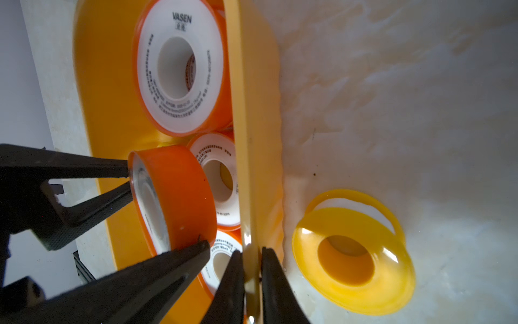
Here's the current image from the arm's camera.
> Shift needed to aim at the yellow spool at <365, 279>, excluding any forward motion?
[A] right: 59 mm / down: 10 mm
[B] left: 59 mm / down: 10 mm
[A] right: 59 mm / down: 10 mm
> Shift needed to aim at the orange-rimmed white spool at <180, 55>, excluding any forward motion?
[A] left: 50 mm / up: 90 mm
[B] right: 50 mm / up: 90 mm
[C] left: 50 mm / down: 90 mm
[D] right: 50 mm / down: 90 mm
[A] left: 50 mm / up: 90 mm
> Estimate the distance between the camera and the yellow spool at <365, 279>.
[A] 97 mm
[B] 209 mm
[A] 97 mm
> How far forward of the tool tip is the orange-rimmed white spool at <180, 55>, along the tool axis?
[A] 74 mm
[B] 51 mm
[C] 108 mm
[A] 74 mm
